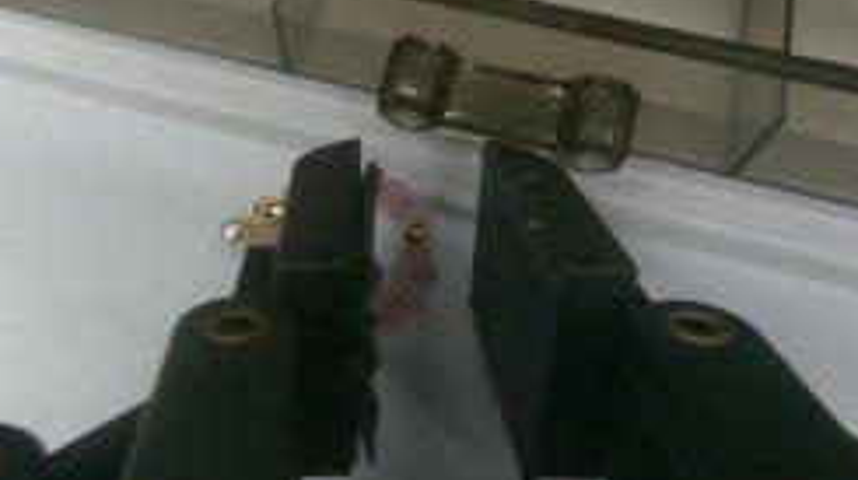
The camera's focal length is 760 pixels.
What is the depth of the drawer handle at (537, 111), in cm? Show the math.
Actual size ≈ 3.4 cm
Endpoints: (384, 79), (631, 132)
Size in pixels = sqrt((631 - 384)^2 + (132 - 79)^2) = 253 px
Depth = focal length * actual size / size in pixels = 760 * 3.4 / 253 = 10.2 cm
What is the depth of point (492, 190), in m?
0.090
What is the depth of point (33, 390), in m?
0.108
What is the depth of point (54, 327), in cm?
11.2
